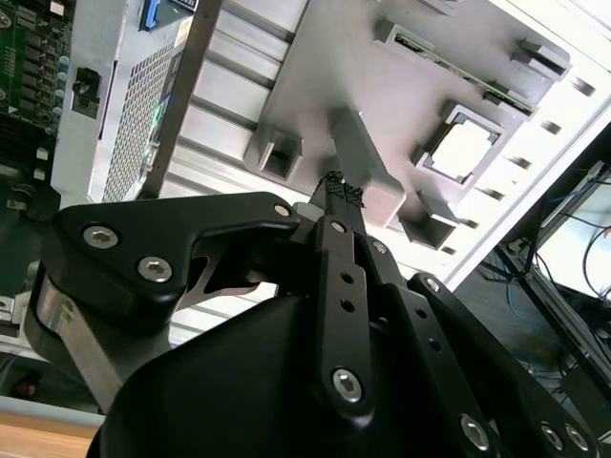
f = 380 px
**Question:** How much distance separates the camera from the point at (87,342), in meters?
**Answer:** The depth is 0.071 meters.

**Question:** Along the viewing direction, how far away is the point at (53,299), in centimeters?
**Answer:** I'd say 7.7 centimeters.

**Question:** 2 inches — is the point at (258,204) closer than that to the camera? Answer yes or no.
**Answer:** No

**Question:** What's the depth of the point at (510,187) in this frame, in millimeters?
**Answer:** Approximately 387 millimeters.

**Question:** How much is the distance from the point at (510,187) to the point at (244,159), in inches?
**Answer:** 10.6 inches

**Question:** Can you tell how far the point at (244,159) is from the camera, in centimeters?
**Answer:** Maybe 35.2 centimeters.

